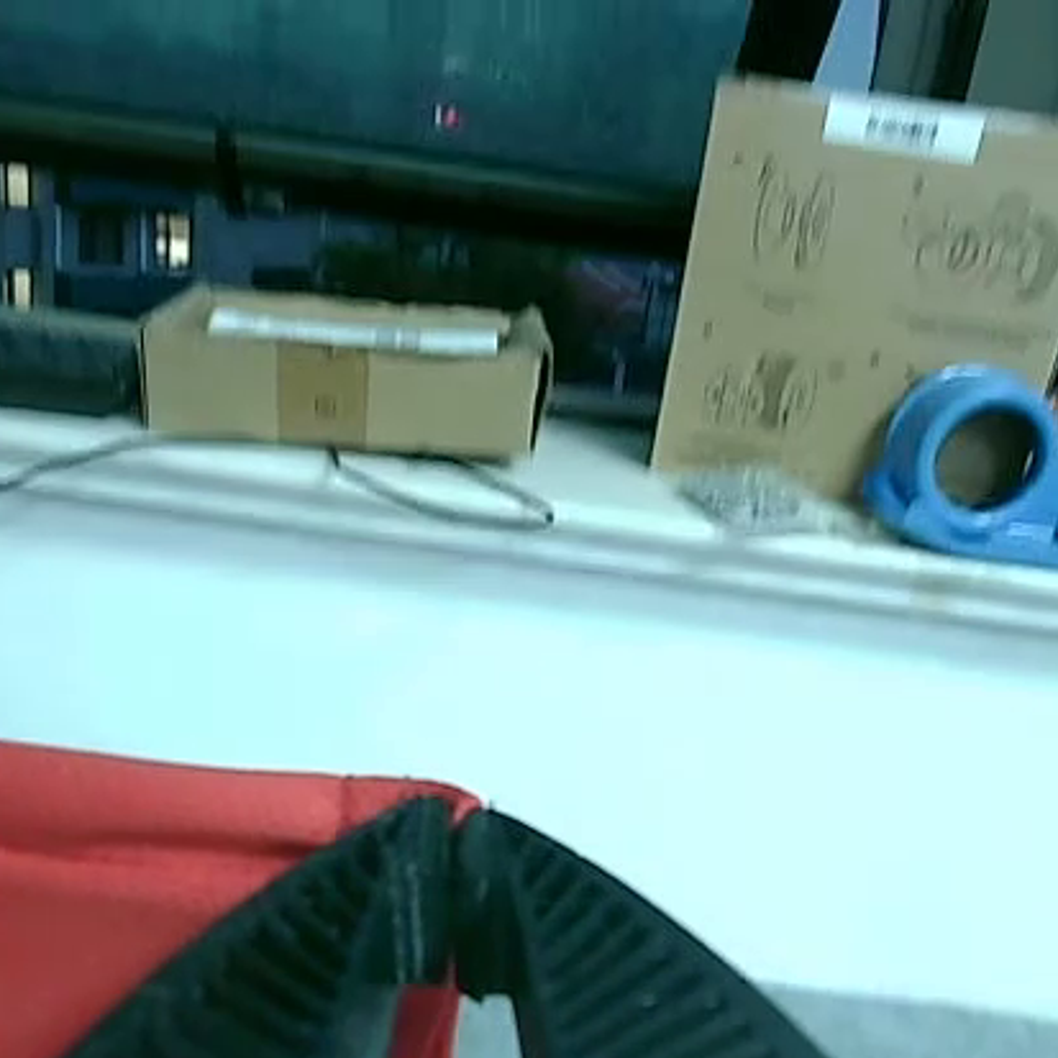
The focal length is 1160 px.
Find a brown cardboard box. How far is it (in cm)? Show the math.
Location: (341, 365)
Edge pixels: (140, 359), (546, 387)
Span in the image = sqrt((546 - 140)^2 + (387 - 359)^2) = 407 px
True span ≈ 19.4 cm
Distance from the camera = focal length * true span / span in the image = 1160 * 19.4 / 407 = 55.3 cm
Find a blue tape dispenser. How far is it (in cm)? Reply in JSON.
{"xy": [1031, 472], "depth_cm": 55.5}
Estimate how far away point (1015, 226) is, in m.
0.555
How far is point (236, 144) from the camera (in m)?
0.812
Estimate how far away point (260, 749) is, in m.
0.614
